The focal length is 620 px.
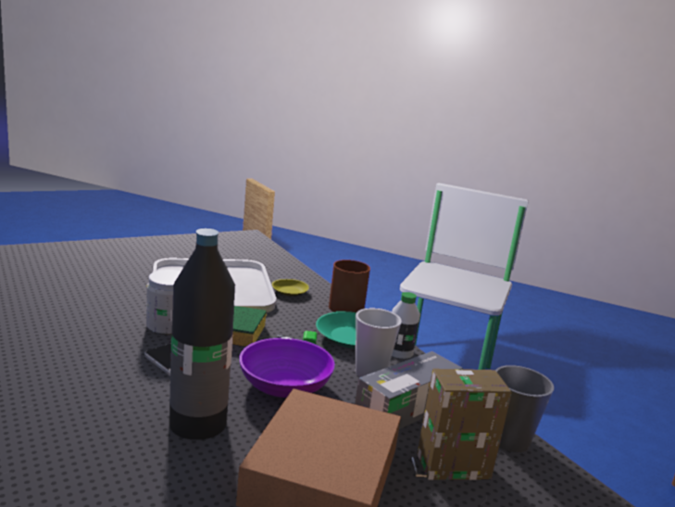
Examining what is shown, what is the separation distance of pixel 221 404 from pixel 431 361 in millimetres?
378

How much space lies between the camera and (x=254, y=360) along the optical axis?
3.649ft

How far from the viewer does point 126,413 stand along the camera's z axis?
957 millimetres

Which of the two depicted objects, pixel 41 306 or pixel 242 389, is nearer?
pixel 242 389

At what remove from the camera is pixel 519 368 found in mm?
1014

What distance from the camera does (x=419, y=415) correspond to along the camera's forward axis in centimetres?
103.0

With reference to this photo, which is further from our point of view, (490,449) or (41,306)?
(41,306)

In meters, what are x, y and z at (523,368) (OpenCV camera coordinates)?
(0.305, 0.189, 1.013)

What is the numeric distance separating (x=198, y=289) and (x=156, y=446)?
0.246 metres

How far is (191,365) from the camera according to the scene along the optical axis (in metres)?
0.876

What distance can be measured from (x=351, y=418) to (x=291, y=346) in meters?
0.277

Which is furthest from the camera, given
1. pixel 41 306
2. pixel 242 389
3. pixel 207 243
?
pixel 41 306

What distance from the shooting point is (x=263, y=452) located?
0.808 meters

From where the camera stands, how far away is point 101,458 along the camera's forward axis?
854mm

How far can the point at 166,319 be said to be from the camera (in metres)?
1.197

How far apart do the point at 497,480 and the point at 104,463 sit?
561mm

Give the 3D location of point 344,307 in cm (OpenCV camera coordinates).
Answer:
(1.7, 12.1, 138.9)

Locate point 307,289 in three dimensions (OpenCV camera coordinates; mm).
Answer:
(-71, 87, 1472)

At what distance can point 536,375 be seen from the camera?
3.292 feet

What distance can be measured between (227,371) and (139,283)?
2.014 feet

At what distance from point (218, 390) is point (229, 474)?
0.389 ft

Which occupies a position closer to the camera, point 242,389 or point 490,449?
point 490,449

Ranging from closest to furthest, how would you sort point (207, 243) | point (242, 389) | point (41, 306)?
point (207, 243) → point (242, 389) → point (41, 306)
